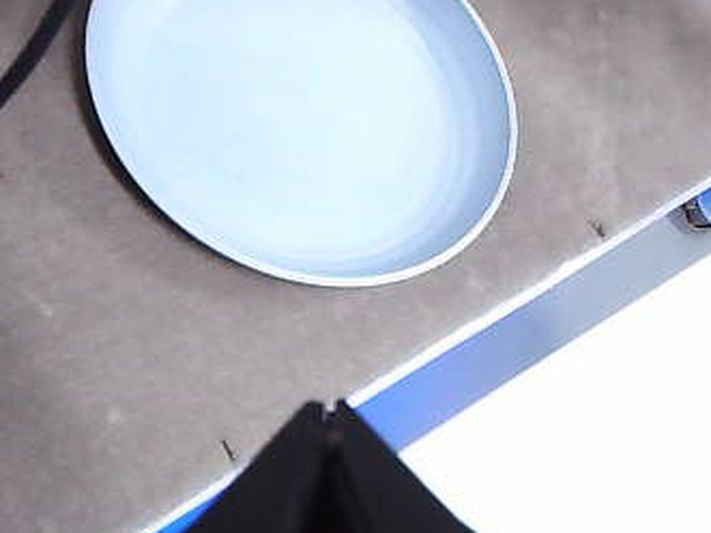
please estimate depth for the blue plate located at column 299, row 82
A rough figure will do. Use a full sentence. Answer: The blue plate located at column 299, row 82 sits 44cm from the camera.
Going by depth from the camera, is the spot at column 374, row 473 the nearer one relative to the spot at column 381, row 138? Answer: yes
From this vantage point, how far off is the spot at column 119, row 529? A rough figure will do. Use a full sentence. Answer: Measured from the camera, the spot at column 119, row 529 is 34cm away.
